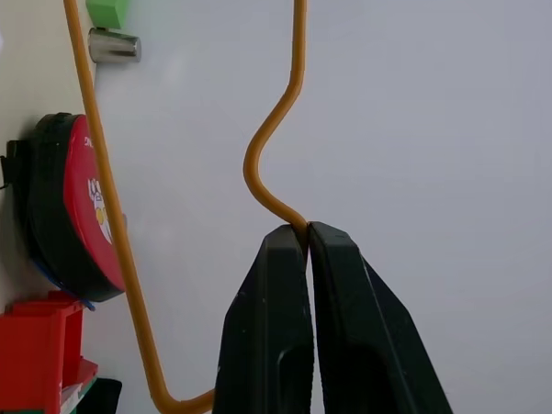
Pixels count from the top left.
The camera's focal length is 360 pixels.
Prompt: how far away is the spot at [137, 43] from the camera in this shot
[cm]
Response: Roughly 64.4 cm from the viewpoint.

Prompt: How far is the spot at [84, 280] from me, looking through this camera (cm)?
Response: 38.7 cm.

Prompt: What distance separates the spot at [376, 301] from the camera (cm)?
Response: Depth: 6.6 cm.

